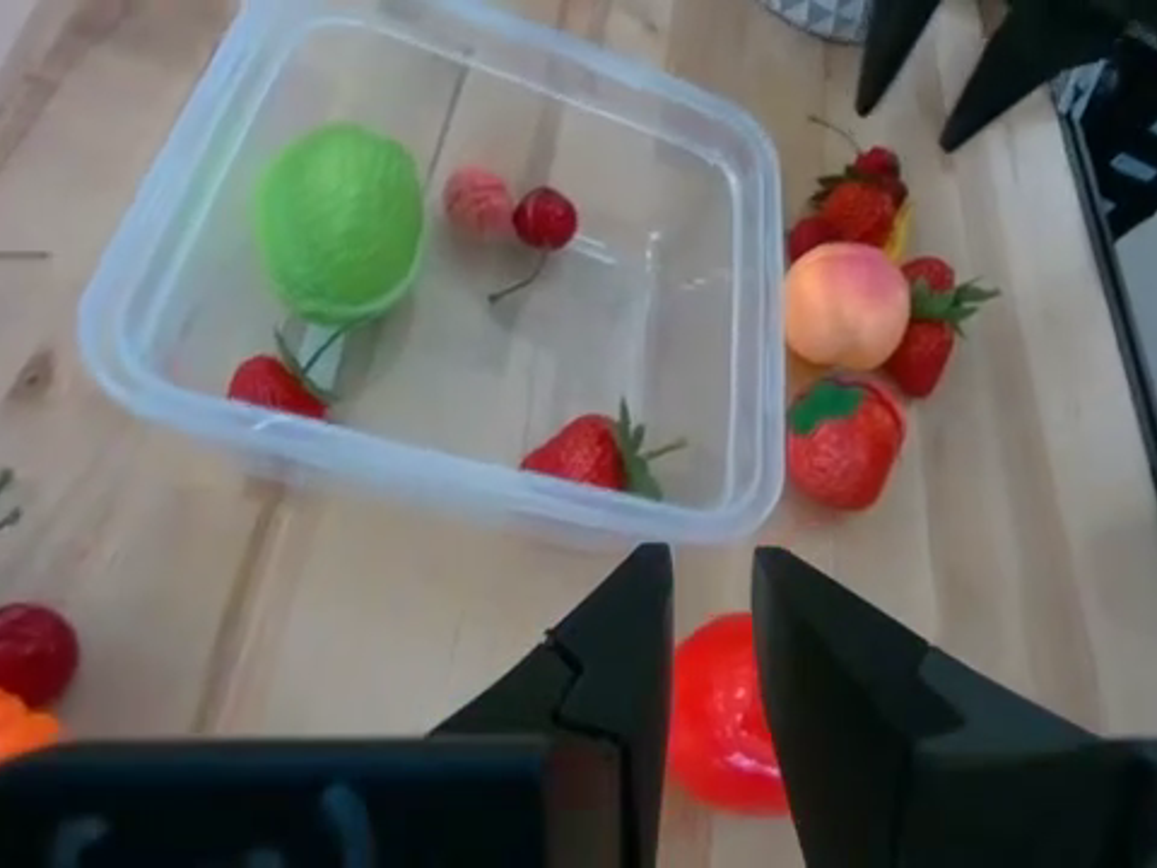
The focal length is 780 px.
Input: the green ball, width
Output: 4.9 centimetres
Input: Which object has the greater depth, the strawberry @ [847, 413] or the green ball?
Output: the strawberry
